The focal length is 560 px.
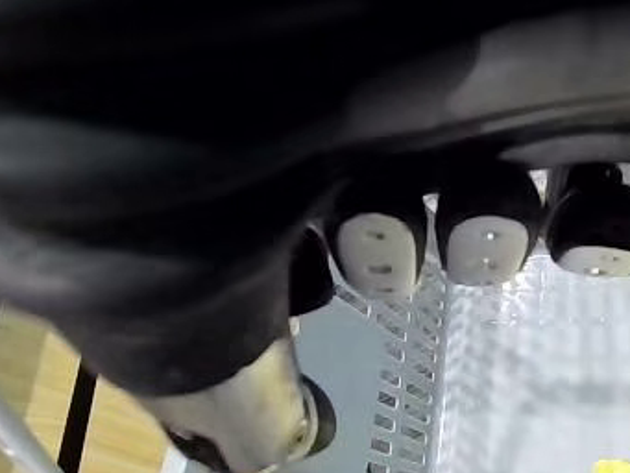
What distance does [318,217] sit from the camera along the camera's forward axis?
8.3 centimetres

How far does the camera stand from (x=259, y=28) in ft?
0.19

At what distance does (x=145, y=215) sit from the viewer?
0.211ft

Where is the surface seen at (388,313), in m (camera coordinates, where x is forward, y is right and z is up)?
(0.327, 0.044, -0.046)

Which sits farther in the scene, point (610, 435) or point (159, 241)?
point (610, 435)

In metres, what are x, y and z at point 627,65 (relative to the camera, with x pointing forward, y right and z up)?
(0.063, 0.035, 0.019)

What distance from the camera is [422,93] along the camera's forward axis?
0.07 meters

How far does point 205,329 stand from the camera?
74 millimetres

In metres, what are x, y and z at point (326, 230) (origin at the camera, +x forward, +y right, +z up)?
(0.092, 0.002, 0.001)

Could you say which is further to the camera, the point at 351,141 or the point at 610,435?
the point at 610,435

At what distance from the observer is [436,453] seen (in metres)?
0.34

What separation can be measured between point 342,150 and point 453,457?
31.5 cm

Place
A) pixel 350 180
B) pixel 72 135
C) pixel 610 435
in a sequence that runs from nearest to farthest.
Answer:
pixel 72 135 → pixel 350 180 → pixel 610 435

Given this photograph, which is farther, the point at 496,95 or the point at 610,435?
the point at 610,435

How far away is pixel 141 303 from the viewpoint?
0.07m

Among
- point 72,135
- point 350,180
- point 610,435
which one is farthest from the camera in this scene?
point 610,435

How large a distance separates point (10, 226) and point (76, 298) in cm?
1.0

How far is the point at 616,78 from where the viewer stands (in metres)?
0.06

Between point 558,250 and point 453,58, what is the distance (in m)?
0.05

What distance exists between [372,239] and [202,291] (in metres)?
0.03

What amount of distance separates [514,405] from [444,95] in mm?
310

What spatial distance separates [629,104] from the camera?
0.06 meters

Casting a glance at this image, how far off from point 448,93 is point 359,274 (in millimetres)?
41
